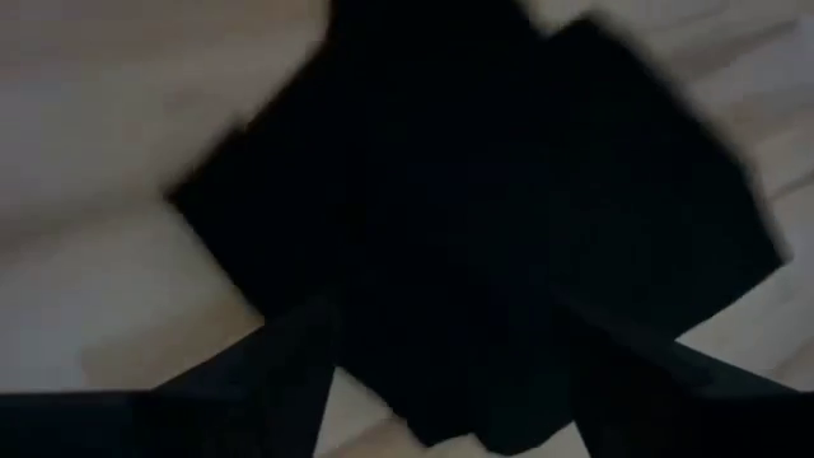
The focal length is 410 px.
Where along the depth axis is the black cloth @ 476,167, counting from the camera in millimetres?
=> 244 millimetres from the camera.
If I wanted my jaws lined up with the black cloth @ 476,167, how far would I slide sideways in millimetres?
=> 28 millimetres right.
From the wrist camera's point of view, how high or low is the black cloth @ 476,167 relative to the gripper's aim in millimetres?
=> Moving 9 millimetres up aligns it.
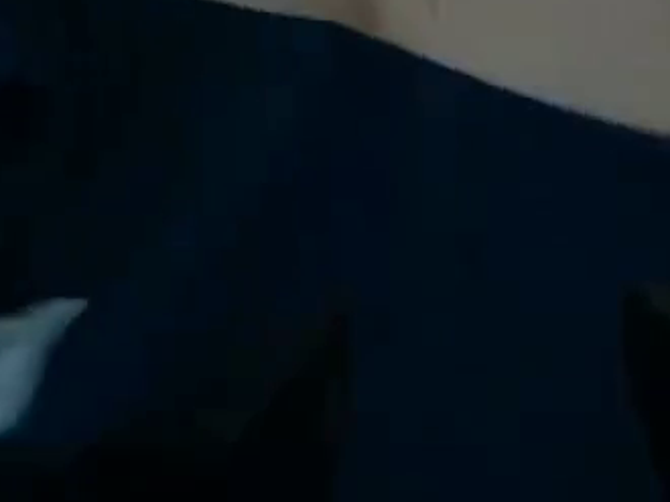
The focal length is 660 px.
Where along the depth axis is the cloth @ 189,161, counting from the camera in millimetres?
=> 190 millimetres from the camera.
If I wanted my jaws lined up with the cloth @ 189,161, how far would I slide sideways in millimetres?
=> 80 millimetres left.
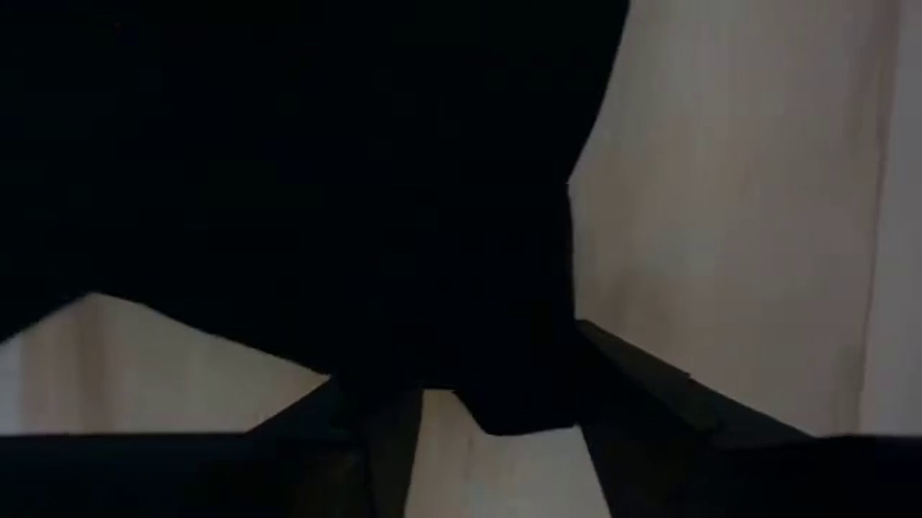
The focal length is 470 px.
Where along the depth axis is the black garment @ 285,160, counting from the camera in millimetres?
=> 120 millimetres from the camera.
If I wanted my jaws lined up with the black garment @ 285,160, how far would I slide sideways in millimetres?
=> 57 millimetres left.
